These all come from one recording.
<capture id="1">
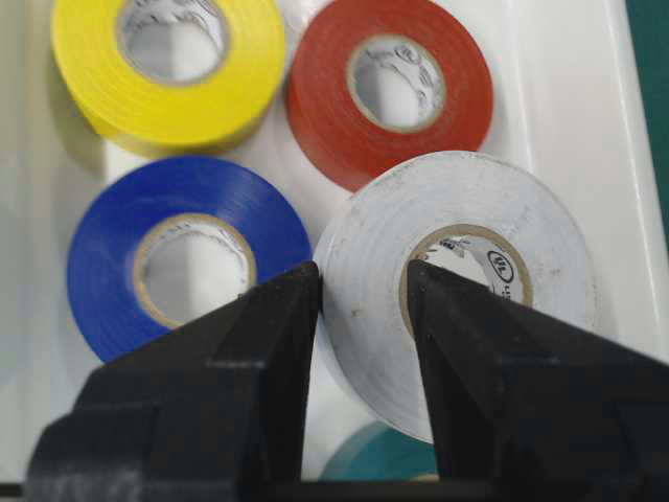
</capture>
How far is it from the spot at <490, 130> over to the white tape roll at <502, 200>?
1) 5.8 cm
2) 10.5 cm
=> 2
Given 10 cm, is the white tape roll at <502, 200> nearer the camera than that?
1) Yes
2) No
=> 2
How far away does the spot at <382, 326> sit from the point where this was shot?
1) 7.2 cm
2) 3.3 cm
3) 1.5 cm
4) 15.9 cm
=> 4
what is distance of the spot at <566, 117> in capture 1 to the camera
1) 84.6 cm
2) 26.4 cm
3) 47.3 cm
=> 2
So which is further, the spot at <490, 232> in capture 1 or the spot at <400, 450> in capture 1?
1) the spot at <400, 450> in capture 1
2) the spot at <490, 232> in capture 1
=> 1
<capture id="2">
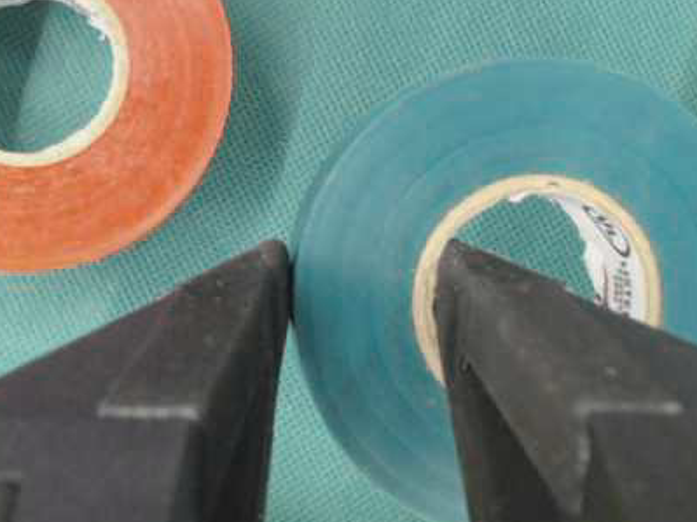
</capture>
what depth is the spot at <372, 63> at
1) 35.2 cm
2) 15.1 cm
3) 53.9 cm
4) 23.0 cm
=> 4
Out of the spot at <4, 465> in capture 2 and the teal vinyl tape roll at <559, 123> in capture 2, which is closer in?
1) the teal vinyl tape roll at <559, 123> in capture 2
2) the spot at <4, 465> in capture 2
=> 2
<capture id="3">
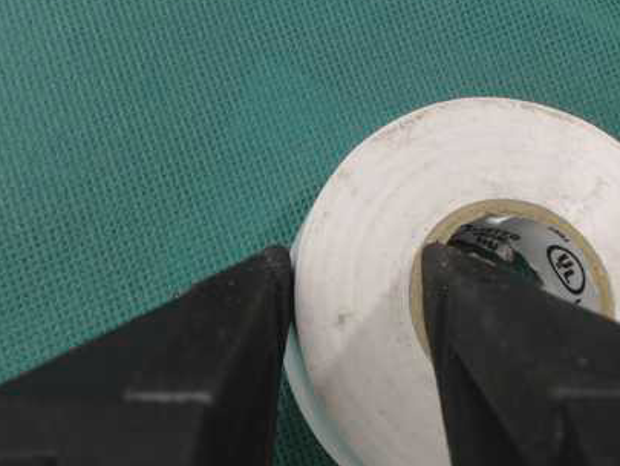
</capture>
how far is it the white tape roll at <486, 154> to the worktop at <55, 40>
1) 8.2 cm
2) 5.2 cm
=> 1
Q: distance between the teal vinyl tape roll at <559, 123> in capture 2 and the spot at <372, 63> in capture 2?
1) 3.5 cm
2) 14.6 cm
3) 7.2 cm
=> 3
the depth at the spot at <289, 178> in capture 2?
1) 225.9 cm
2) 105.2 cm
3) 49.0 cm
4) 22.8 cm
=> 4
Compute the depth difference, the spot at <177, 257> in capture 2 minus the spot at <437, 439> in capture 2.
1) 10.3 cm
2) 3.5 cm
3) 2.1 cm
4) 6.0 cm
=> 4
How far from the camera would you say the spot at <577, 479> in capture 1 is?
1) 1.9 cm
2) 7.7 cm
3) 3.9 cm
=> 2
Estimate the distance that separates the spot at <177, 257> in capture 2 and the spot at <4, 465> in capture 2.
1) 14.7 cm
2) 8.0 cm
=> 1
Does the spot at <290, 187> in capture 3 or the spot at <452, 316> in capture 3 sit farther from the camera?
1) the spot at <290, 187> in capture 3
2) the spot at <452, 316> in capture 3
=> 1
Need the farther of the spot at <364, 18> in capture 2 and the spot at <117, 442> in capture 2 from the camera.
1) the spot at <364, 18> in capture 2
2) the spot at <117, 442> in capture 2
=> 1
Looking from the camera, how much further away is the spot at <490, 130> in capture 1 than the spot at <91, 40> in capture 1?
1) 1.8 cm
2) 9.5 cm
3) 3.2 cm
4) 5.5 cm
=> 4
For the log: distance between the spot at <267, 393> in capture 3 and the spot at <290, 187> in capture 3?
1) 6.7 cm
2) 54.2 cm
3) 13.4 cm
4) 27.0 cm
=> 1
